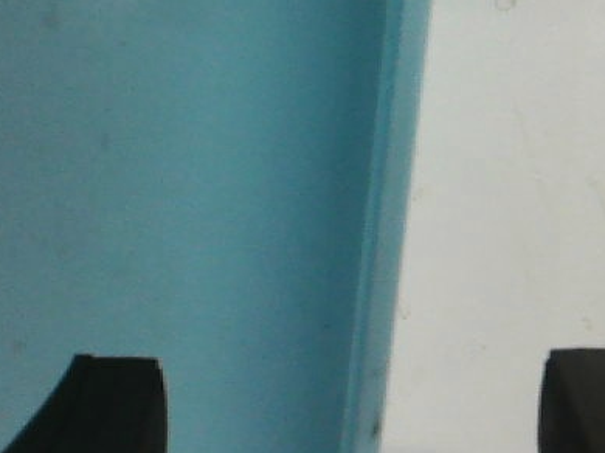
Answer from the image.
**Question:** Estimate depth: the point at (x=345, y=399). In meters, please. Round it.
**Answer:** Close to 0.19 meters.

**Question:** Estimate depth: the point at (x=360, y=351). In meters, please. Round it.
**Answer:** Close to 0.19 meters.

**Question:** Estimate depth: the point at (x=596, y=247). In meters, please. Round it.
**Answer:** Close to 0.19 meters.

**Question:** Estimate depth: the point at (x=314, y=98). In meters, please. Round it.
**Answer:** Close to 0.19 meters.

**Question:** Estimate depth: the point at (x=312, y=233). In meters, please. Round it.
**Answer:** Close to 0.19 meters.

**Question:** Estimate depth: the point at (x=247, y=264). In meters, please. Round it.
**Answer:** Close to 0.19 meters.

